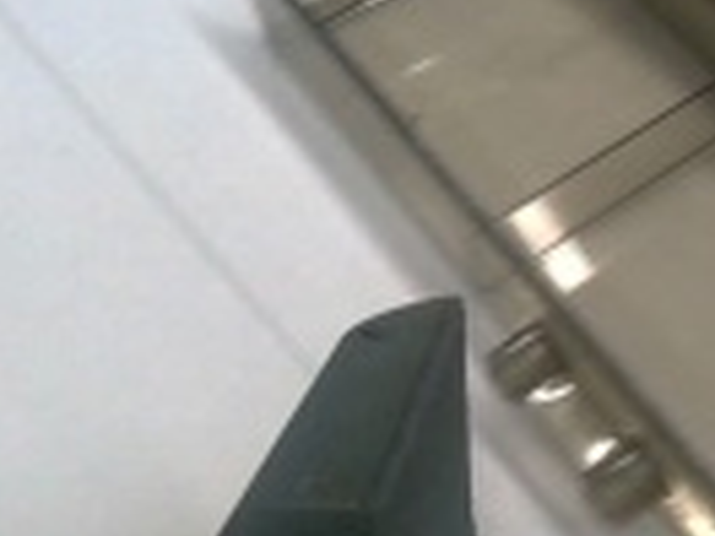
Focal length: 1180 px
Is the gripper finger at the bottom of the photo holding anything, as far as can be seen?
No, nothing can be seen held against the finger.

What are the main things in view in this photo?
Dark gripper finger, pale surface, shiny beige-grey object with two rounded bumps

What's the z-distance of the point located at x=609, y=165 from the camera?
around 21.9 cm

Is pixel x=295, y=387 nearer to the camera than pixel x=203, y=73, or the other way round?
pixel x=295, y=387

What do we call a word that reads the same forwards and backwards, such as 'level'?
It is called a palindrome.

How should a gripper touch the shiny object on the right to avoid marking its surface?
Gently, without scraping it

